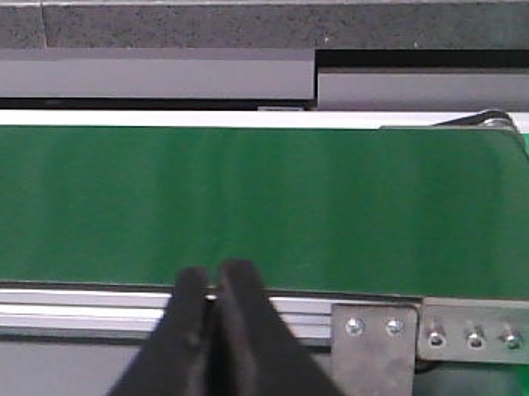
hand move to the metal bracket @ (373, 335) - right by 0.063 m / down by 0.110 m / forward by 0.143 m
